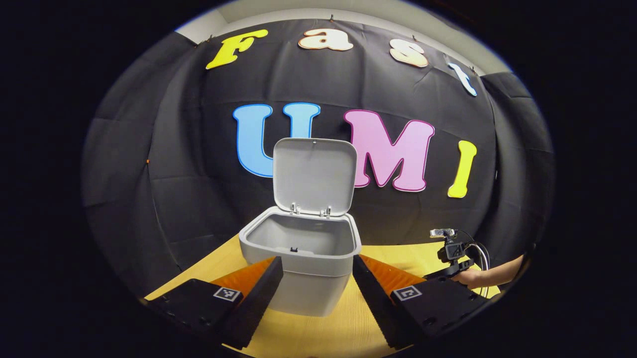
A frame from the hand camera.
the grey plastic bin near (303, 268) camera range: 205 mm
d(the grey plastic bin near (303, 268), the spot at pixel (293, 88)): 596 mm
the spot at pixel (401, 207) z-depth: 590 mm
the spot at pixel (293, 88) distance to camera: 468 mm
